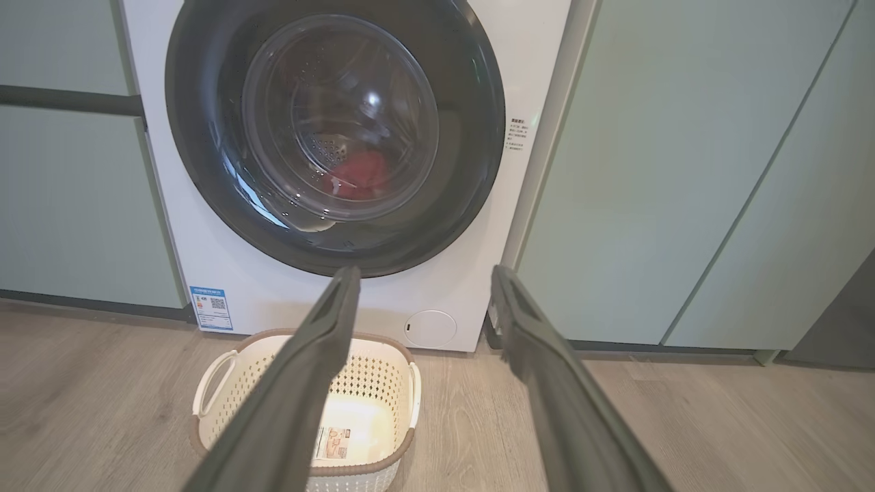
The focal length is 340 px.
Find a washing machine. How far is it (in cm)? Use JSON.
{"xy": [344, 110], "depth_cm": 53.0}
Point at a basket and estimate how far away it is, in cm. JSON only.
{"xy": [372, 402], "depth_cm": 64.9}
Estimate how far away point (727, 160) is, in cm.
58.3
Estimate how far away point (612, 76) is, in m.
0.50
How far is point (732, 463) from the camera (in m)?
0.64
